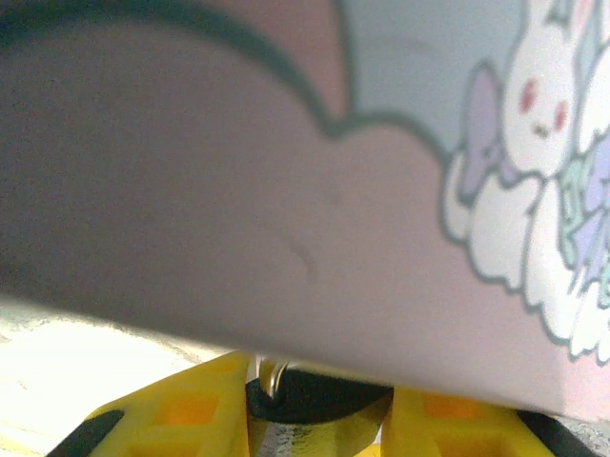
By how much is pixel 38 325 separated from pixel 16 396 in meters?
0.020

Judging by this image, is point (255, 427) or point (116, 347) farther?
point (116, 347)

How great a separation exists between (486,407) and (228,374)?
0.048 meters

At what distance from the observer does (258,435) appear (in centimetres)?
7.3

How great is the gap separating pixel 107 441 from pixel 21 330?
51mm

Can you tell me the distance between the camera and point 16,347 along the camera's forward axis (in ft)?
0.291

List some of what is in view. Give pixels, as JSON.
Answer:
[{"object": "padlock", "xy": [319, 394]}]

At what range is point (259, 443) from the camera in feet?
0.244

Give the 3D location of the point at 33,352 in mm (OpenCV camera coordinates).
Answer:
(-67, 31, 92)

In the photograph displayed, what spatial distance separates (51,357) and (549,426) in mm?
110

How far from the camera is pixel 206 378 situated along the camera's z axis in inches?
2.92

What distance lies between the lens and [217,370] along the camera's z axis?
0.077 m

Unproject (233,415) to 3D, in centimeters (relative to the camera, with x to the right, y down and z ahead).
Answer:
(-1.1, 3.1, 6.1)

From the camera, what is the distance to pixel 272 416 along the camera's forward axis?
0.216ft

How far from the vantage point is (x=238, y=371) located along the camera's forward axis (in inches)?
3.00

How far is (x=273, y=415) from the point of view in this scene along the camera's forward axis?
66mm

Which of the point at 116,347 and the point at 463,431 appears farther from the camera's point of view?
the point at 116,347
